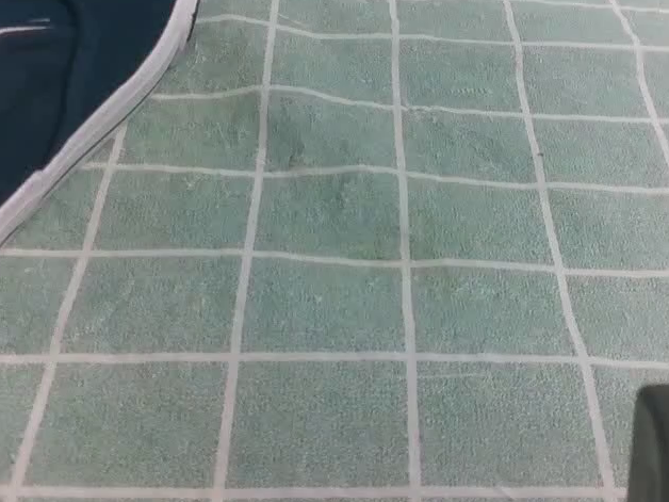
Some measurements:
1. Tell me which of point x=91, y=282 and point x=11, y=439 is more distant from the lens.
Point x=91, y=282
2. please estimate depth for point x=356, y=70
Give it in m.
0.403 metres
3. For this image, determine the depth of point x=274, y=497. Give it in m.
0.261 metres
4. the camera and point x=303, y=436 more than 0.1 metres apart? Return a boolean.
True
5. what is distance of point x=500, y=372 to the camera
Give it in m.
0.291 metres
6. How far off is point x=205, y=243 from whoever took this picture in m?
0.329 metres
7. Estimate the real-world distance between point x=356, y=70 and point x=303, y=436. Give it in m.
0.182 metres
